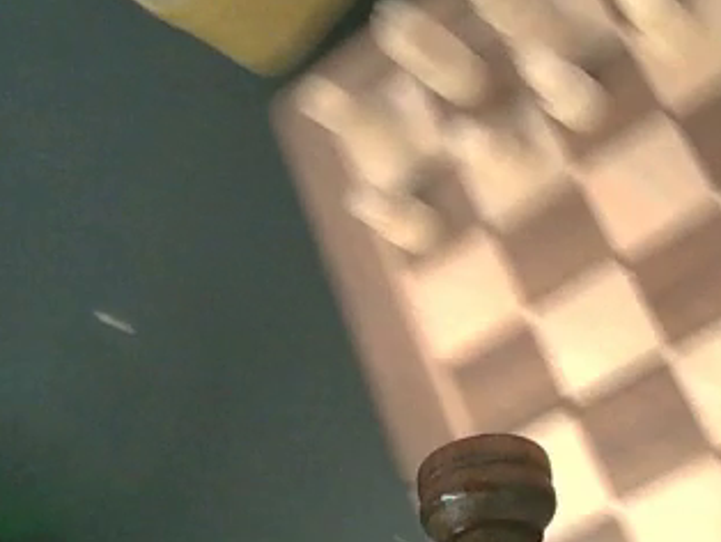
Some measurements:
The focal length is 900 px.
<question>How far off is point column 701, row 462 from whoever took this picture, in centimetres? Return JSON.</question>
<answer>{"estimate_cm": 21.5}</answer>
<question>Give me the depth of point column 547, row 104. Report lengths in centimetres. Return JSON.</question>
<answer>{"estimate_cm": 25.1}</answer>
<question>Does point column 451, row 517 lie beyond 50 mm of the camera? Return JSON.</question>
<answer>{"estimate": true}</answer>
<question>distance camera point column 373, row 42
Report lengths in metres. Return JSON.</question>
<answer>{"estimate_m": 0.304}</answer>
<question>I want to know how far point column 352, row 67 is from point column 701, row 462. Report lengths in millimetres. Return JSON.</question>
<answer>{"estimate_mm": 172}</answer>
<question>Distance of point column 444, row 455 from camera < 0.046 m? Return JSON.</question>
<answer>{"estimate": false}</answer>
